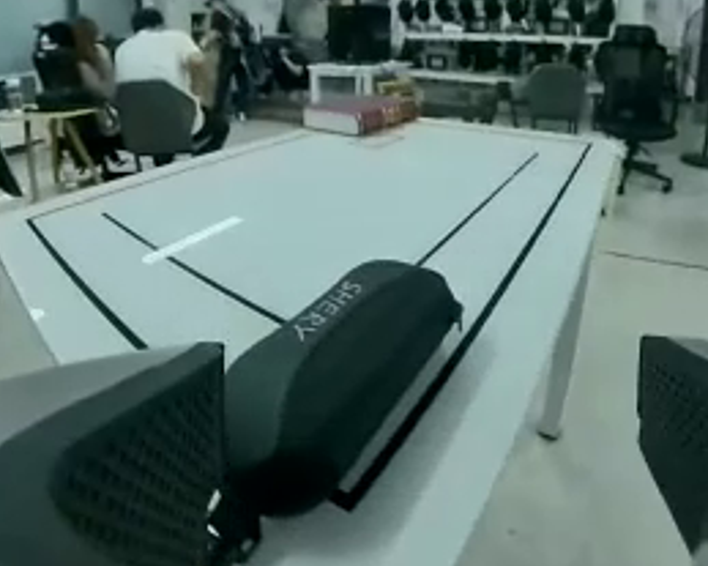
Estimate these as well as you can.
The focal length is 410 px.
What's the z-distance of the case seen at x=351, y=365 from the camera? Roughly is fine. 0.2 metres.
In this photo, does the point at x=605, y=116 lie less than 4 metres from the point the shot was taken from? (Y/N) Y.
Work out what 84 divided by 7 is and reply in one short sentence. 84 divided by 7 is 12.
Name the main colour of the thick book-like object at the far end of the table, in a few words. Dark red
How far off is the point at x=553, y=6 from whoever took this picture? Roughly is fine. 2.4 metres.
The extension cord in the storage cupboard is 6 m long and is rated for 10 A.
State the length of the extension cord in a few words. 6 m
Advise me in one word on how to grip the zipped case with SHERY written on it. Gently
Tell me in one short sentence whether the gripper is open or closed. The gripper is open.
